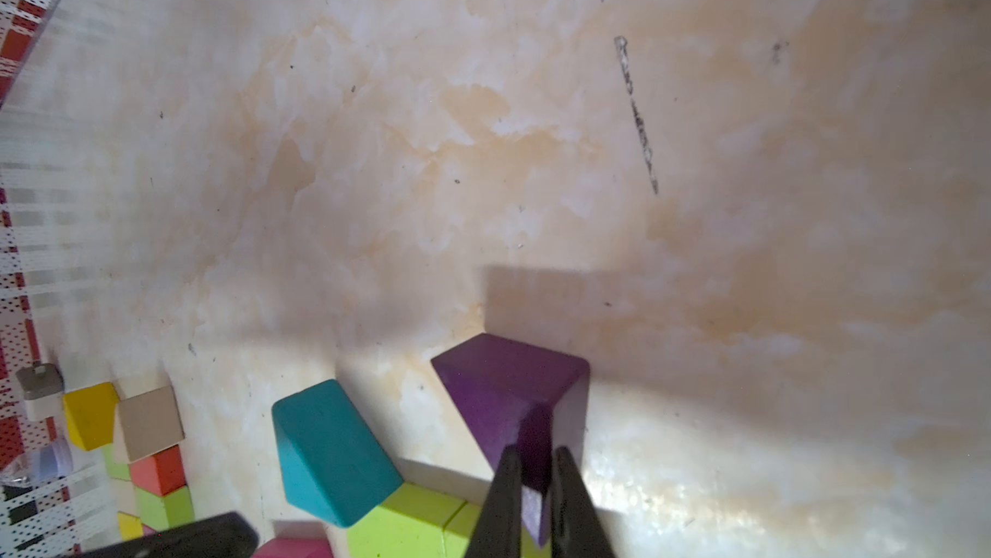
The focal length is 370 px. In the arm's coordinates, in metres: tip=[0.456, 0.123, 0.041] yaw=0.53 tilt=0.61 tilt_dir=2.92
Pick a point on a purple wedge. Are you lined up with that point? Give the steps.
Purple wedge: at (504, 388)
Spot straight below the gripper: (528, 471)
Offset right in the image ≈ -0.007 m
Offset up in the image ≈ 0.019 m
Image right, in the arm's axes = (cos(yaw), sin(yaw)) = (cos(0.53), sin(0.53)) = (0.863, 0.506)
Image up, in the arm's axes = (-sin(yaw), cos(yaw)) = (-0.506, 0.863)
Move = offset right × image right + offset up × image up = -0.007 × (0.863, 0.506) + 0.019 × (-0.506, 0.863) = (-0.016, 0.013) m
Goal = tip + move = (0.456, 0.123) + (-0.016, 0.013) = (0.440, 0.136) m
Length of the move = √((-0.016)² + 0.013²) = 0.021 m
Lined up (within 0.02 m)? 0.021 ≥ 0.02, so no
